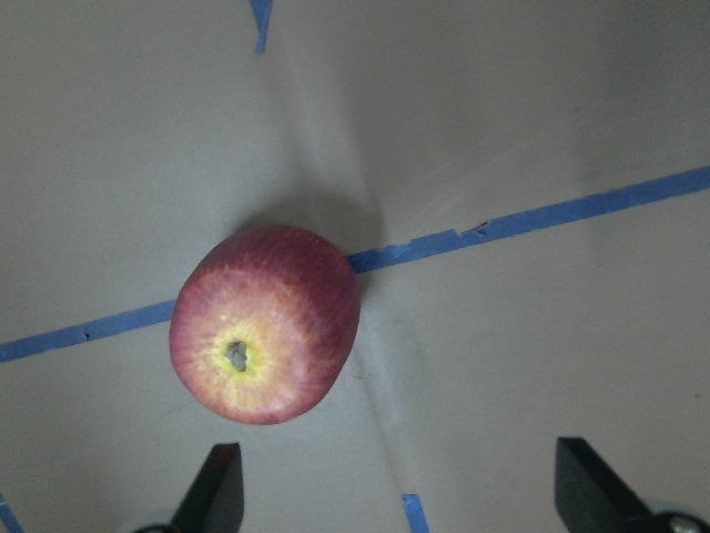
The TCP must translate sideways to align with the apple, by 46mm left.
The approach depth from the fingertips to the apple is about 38mm.
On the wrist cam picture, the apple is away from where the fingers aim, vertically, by 38mm up.
